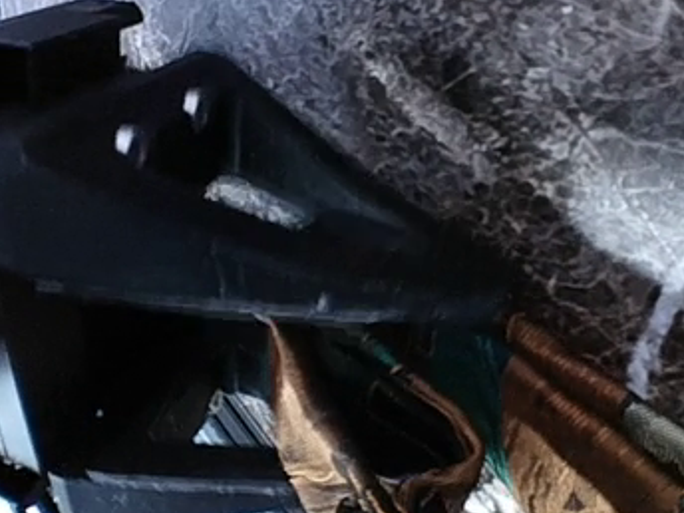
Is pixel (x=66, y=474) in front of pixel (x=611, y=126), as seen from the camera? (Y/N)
N
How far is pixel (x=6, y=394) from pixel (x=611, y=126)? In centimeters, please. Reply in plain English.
The estimated distance from pixel (x=611, y=126) to pixel (x=6, y=394) is 10.7cm.
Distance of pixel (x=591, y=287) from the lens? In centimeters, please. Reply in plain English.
The distance between the camera and pixel (x=591, y=287) comes out to 10.1cm.
